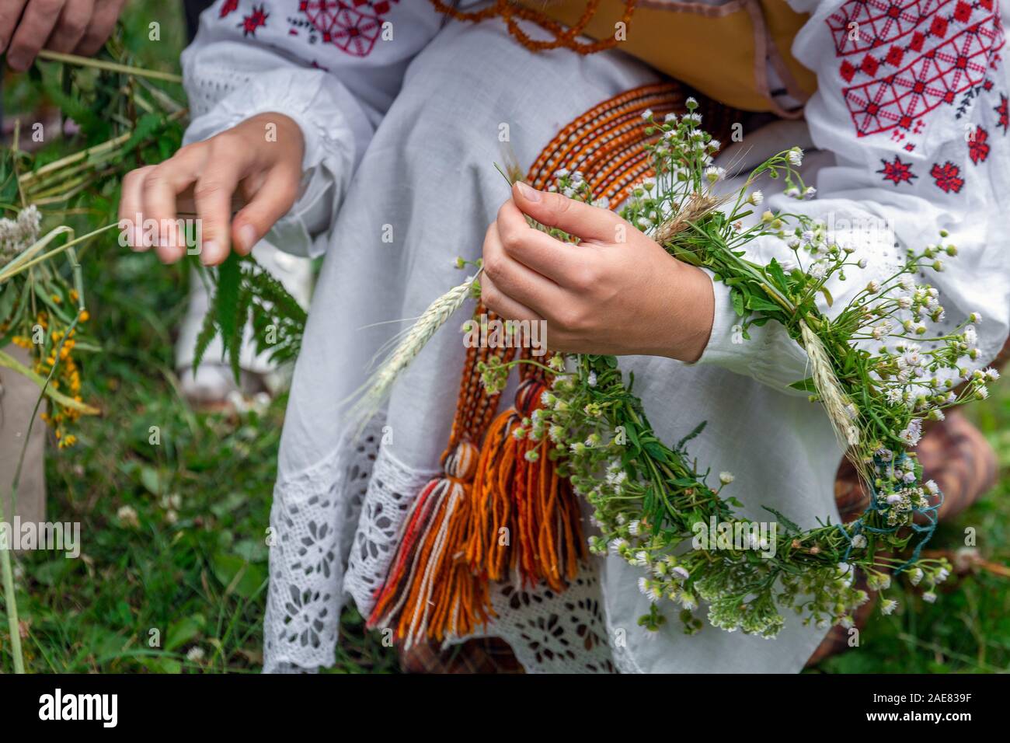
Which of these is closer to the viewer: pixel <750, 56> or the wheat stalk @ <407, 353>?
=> Comparing pixel <750, 56> and the wheat stalk @ <407, 353>, the smaller distance from the camera belongs to the wheat stalk @ <407, 353>.
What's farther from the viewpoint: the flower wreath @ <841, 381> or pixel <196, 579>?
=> In this photo, of the flower wreath @ <841, 381> and pixel <196, 579>, the more distant one is pixel <196, 579>.
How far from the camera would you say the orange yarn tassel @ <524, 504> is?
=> The z-distance from the camera to the orange yarn tassel @ <524, 504> is 0.970 meters.
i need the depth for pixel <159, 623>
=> Along the camera's viewing axis, pixel <159, 623> is 1.194 meters out.
